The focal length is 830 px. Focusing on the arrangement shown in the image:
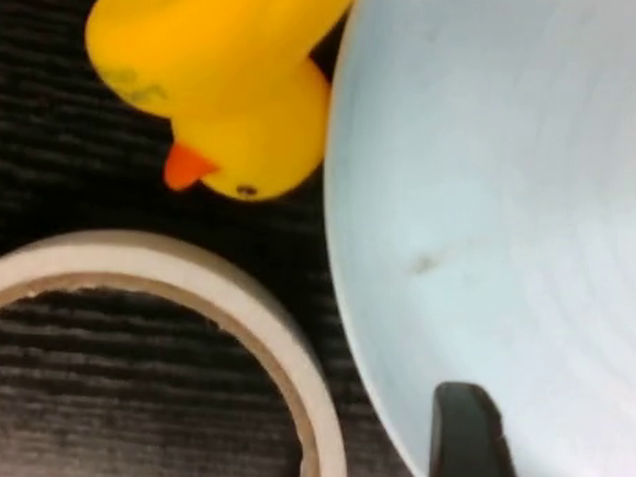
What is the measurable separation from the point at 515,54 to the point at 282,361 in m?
0.084

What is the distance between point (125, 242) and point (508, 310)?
0.088 metres

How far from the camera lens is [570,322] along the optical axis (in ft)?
0.642

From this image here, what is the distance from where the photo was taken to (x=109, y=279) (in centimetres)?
17.4

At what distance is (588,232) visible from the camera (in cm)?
19.3

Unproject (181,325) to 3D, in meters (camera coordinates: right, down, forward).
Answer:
(-0.031, 0.020, 0.193)

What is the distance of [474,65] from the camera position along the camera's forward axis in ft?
0.603

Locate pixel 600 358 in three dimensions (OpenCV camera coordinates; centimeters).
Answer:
(6.6, 2.8, 19.8)

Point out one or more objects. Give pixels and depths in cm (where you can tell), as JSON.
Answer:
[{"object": "plate", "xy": [562, 170], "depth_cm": 19.0}, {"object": "yellow rubber duck", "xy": [237, 46]}]

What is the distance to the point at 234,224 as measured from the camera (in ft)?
0.608

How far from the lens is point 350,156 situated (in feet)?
0.587

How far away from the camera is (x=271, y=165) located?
6.60 inches

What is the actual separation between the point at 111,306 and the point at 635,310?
12.1cm

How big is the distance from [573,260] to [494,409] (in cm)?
10.3

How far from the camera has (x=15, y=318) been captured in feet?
0.621
